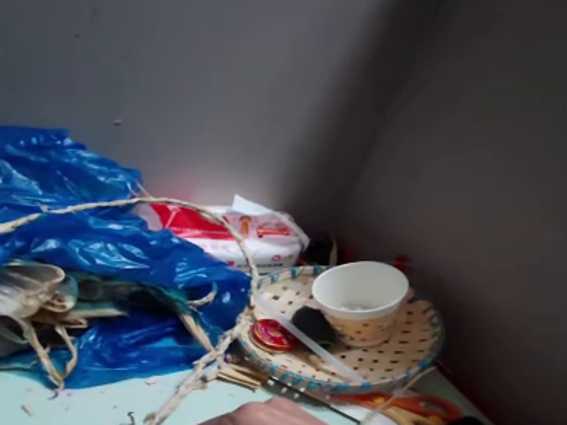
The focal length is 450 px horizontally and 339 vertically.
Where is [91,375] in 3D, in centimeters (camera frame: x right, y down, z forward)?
(-13.7, 15.1, 28.6)

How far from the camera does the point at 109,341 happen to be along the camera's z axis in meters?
0.301

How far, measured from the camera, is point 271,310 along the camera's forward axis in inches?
16.39

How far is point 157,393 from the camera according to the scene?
0.292 m

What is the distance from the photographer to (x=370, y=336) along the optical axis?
375 millimetres

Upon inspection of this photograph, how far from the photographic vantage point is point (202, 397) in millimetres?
299

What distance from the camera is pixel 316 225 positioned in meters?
0.570

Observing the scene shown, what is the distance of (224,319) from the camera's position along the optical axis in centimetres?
35.3

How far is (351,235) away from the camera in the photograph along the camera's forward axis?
59.4 cm

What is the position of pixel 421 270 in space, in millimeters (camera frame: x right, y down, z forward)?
(134, 77, 456)

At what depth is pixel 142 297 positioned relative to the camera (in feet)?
1.249
